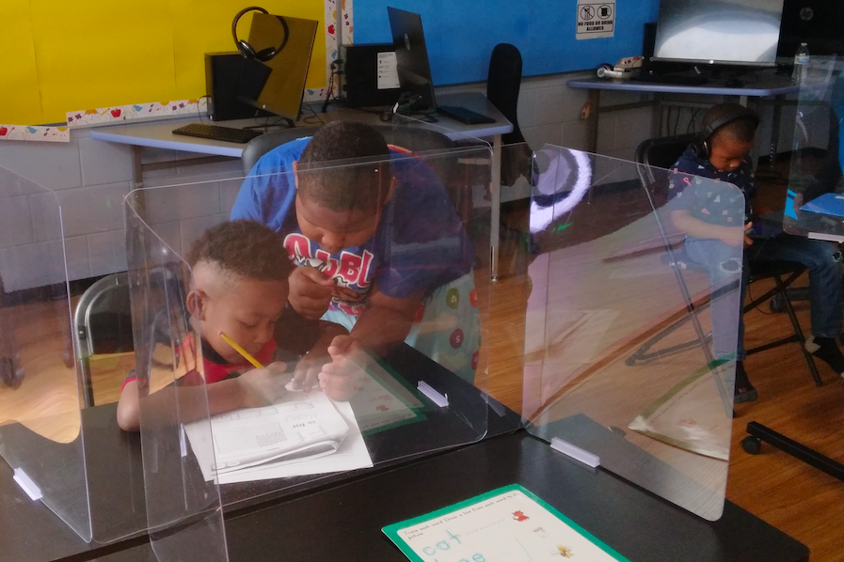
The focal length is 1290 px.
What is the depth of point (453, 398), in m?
2.152
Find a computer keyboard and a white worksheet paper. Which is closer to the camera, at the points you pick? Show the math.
Computer keyboard: pixel (217, 132), depth ~ 373.5 cm
White worksheet paper: pixel (282, 468), depth ~ 203.8 cm
Depths: 203.8 < 373.5
Answer: white worksheet paper
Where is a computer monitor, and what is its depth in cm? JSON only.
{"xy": [282, 68], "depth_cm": 368.9}
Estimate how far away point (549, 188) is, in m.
2.117
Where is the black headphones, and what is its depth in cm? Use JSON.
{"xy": [718, 125], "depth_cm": 325.3}
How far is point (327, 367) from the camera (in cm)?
204.6
